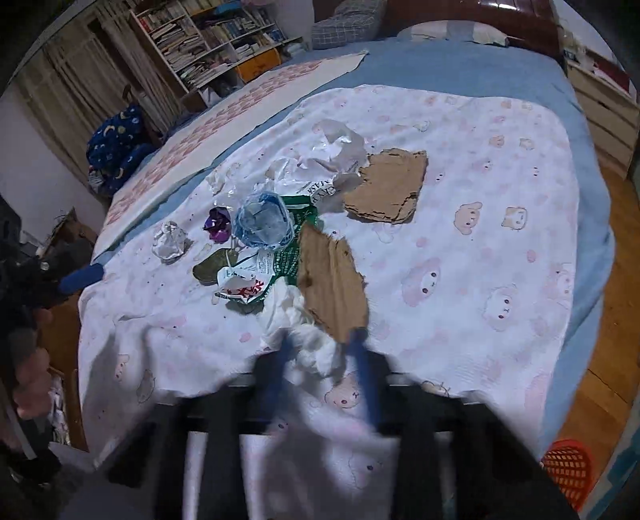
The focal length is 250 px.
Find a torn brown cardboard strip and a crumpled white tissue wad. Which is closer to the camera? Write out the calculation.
Torn brown cardboard strip: at (332, 280), depth ≈ 15.9 cm
Crumpled white tissue wad: at (316, 344), depth ≈ 12.7 cm
Compare the depths: 12.7 < 15.9
Closer to the camera: crumpled white tissue wad
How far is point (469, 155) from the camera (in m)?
0.201
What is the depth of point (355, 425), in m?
0.102
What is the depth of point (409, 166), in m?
0.214
